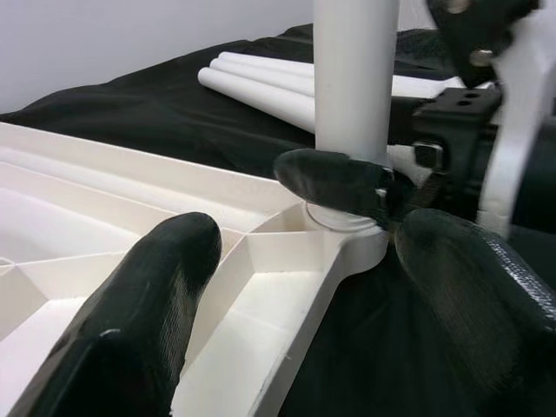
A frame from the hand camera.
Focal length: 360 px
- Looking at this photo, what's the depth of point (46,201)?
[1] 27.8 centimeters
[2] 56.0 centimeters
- 1
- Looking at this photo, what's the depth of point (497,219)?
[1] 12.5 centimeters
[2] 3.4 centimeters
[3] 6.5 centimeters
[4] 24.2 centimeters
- 1
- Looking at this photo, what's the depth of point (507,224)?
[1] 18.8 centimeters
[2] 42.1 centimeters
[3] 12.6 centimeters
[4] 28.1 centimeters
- 3
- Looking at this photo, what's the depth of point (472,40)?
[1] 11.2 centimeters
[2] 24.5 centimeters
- 1
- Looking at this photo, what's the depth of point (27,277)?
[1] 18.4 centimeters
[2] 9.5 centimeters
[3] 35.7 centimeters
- 1
